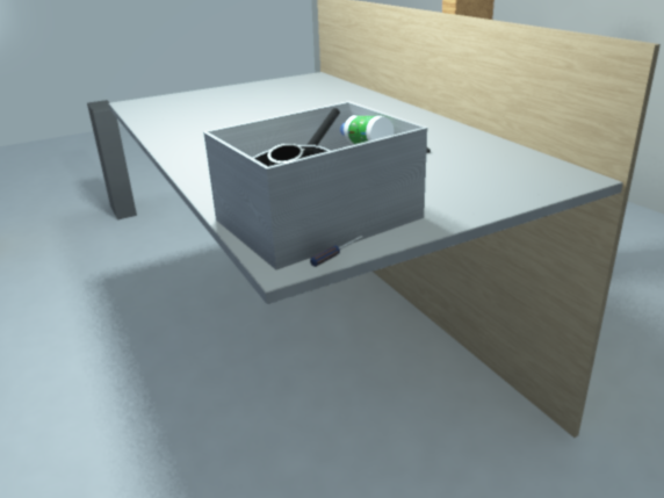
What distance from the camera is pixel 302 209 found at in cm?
117.9

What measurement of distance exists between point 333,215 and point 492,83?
3.056 ft

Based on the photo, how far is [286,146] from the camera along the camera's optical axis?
4.302ft

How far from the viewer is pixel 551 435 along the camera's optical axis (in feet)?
6.470

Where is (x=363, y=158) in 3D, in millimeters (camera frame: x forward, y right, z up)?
(1218, 66, 190)

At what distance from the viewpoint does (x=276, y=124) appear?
141.1cm

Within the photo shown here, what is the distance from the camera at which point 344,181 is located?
3.977 feet

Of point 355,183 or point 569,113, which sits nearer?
point 355,183

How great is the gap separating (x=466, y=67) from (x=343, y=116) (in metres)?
0.666

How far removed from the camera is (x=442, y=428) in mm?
2018

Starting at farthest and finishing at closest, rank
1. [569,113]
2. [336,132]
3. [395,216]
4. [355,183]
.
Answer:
1. [569,113]
2. [336,132]
3. [395,216]
4. [355,183]

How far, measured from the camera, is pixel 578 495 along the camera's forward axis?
1768mm

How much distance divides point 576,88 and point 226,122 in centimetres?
119.8

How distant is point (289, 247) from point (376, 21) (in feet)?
4.897

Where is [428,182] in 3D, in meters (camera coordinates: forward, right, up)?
(1.580, 0.261, 0.180)

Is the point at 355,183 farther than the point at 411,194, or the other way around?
the point at 411,194

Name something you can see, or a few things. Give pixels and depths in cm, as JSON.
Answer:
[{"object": "bottle", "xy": [366, 129], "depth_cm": 133.2}, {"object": "screwdriver", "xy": [329, 253], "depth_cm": 121.9}]

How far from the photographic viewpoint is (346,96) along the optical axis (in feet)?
7.975
